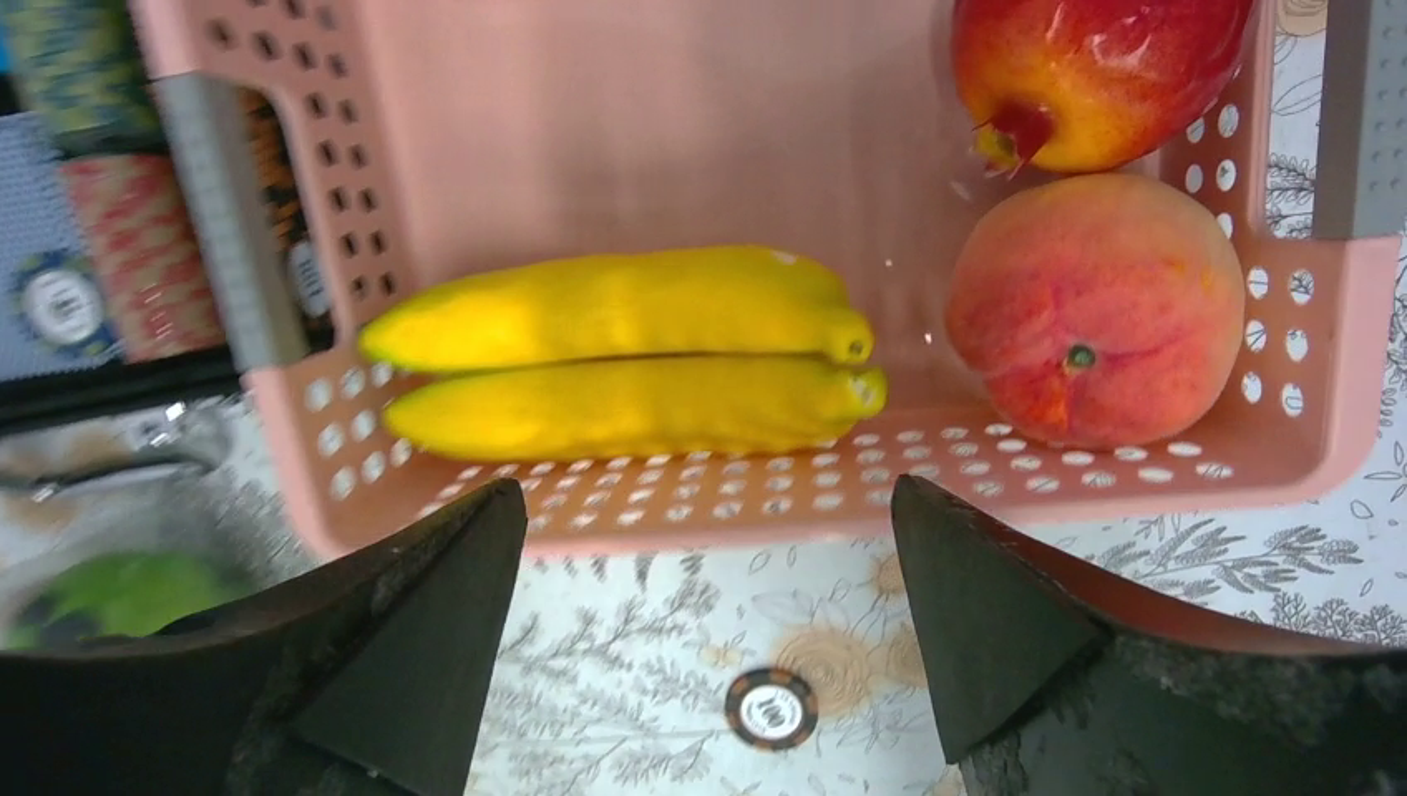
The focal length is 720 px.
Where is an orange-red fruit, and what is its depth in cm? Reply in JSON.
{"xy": [1097, 305], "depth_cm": 18.1}
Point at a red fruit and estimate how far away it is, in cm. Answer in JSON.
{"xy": [1087, 75], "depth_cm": 17.3}
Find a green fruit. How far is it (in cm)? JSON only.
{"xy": [120, 596], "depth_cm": 31.2}
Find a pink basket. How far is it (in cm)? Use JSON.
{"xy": [520, 131], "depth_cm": 25.9}
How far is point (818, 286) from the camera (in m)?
0.21
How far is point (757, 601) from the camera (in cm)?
29.8
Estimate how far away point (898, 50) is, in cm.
23.8
